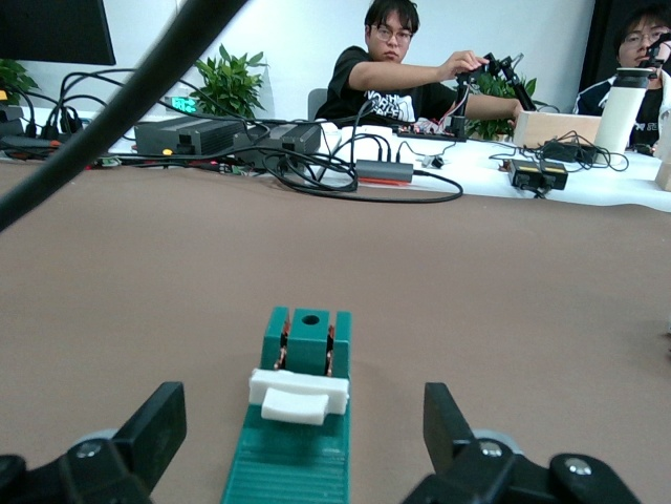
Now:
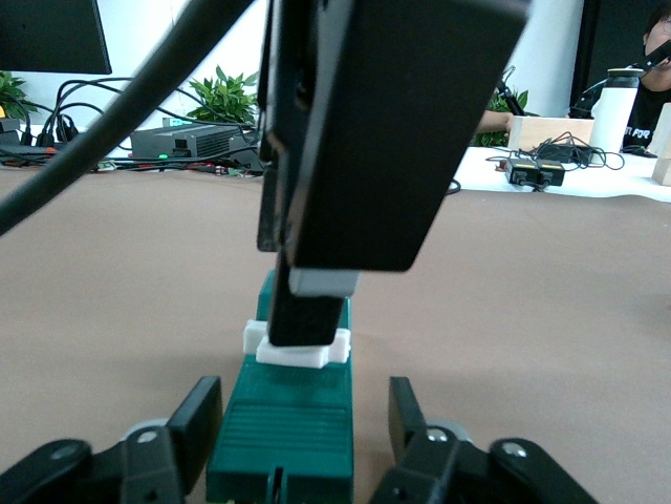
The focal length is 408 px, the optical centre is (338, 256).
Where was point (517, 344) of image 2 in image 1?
[509, 375]
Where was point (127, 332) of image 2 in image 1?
[135, 355]
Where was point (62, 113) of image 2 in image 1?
[66, 105]
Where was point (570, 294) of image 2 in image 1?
[565, 319]
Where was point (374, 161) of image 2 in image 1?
moved
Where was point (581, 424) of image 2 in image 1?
hidden
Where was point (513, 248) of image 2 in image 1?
[511, 265]
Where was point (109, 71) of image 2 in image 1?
[113, 62]
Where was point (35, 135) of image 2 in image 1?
[40, 126]
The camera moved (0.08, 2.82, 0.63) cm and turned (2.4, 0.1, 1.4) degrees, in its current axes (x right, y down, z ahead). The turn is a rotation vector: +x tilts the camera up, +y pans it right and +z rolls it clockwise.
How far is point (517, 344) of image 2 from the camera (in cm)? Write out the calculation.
In image 1: (509, 375)
Lens distortion: small
Without the rotation = (509, 375) rotated by (-2.4, -0.1, -1.4) degrees = (513, 389)
Shift in y = 389 - 344 = 45 px
Pixels from centre = 389 - 256 = 133 px
Depth = (focal length * move down - pixels from centre * move ahead) / shift = (408 * 2.82 - 133 * 0.63) / 45 = (1150.56 - 83.79) / 45 = 1066.77 / 45 = 23.7 cm
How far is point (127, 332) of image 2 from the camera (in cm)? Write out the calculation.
In image 1: (135, 355)
Lens distortion: small
Without the rotation = (135, 355) rotated by (-2.4, -0.1, -1.4) degrees = (135, 378)
Shift in y = 378 - 332 = 46 px
Pixels from centre = 378 - 256 = 122 px
Depth = (focal length * move down - pixels from centre * move ahead) / shift = (408 * 2.82 - 122 * 0.63) / 46 = (1150.56 - 76.86) / 46 = 1073.7 / 46 = 23.3 cm
